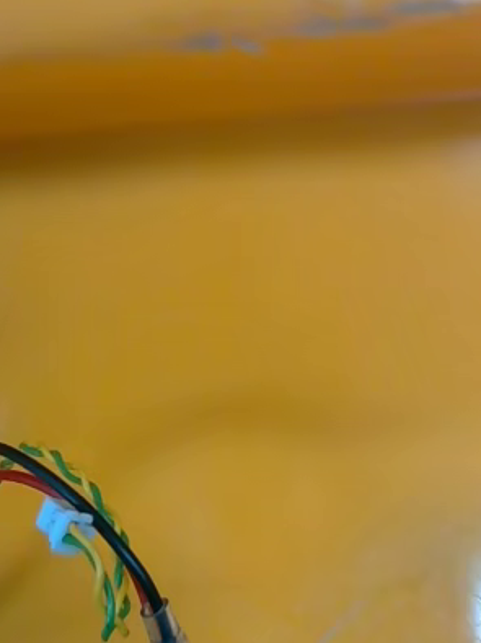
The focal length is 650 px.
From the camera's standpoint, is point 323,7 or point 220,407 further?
point 220,407

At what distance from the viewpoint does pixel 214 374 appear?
0.525 feet

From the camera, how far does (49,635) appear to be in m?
0.176

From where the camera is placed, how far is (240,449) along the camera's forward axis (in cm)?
16.5

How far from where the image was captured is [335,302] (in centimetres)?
15.7

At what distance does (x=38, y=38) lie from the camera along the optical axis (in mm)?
84

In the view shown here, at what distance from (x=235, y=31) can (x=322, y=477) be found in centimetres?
11.4

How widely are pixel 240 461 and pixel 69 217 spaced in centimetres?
7.4

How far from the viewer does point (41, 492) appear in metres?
0.158

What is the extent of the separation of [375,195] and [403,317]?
0.030 metres

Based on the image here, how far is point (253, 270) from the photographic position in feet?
0.508

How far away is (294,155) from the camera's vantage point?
150mm

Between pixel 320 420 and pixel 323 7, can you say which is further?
pixel 320 420

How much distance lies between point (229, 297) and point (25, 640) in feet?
0.385

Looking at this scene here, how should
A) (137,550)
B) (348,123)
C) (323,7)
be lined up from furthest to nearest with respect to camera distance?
(137,550)
(348,123)
(323,7)

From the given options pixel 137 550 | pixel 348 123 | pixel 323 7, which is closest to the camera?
pixel 323 7

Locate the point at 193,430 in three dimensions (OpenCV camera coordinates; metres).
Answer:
(-0.012, 0.028, 0.163)

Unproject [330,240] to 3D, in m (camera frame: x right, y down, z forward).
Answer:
(0.021, -0.018, 0.154)

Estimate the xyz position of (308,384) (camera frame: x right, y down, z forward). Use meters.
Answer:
(0.017, 0.016, 0.161)

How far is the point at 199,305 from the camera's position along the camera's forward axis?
156mm

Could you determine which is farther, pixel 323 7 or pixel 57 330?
pixel 57 330

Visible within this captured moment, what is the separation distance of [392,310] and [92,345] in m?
0.073
